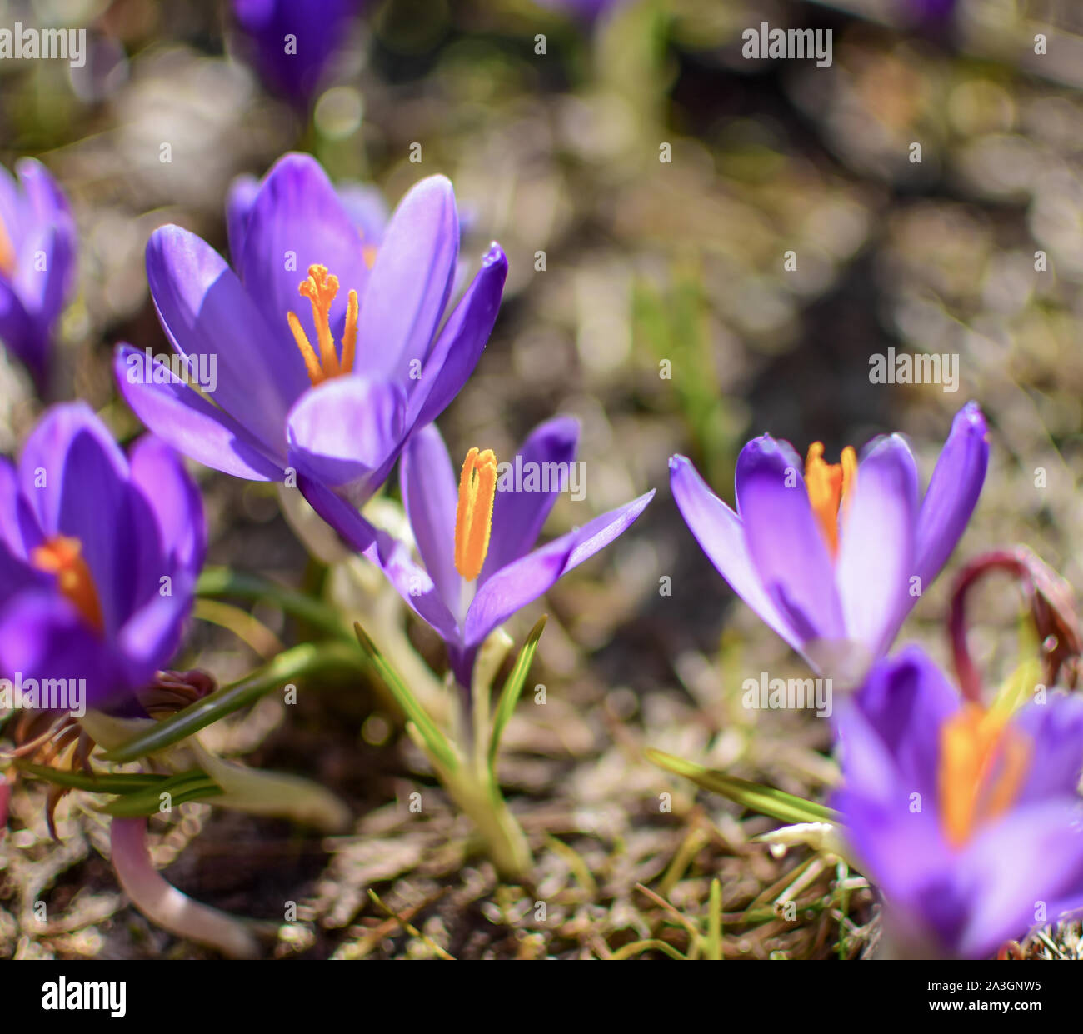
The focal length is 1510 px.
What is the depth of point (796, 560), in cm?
20.5
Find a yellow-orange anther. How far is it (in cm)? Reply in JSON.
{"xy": [978, 770], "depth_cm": 18.4}
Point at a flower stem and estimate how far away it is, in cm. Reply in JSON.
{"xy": [172, 897], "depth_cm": 23.0}
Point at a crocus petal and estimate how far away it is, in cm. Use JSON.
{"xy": [878, 545], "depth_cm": 20.8}
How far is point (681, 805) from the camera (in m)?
0.269
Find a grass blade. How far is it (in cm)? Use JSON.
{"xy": [239, 695], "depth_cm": 22.4}
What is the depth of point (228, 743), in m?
0.279
